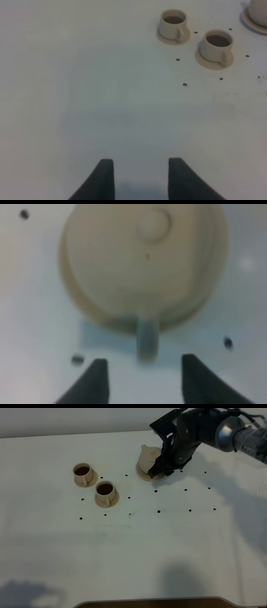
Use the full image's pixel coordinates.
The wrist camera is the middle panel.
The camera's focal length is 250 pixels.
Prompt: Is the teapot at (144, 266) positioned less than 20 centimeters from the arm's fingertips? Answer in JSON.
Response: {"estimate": true}

